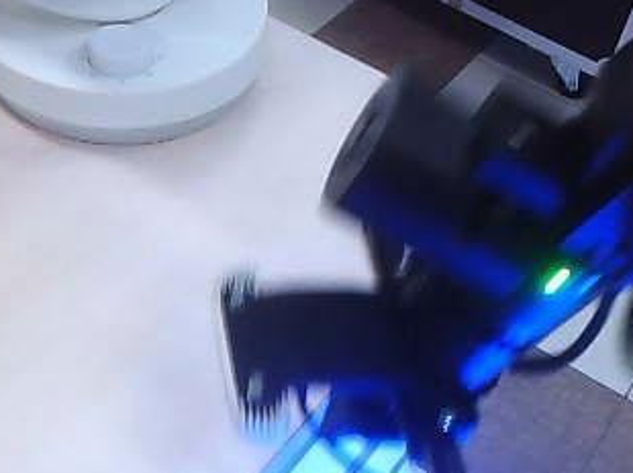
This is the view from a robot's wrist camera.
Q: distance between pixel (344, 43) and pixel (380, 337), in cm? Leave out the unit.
170.5

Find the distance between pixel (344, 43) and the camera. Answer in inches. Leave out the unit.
80.4

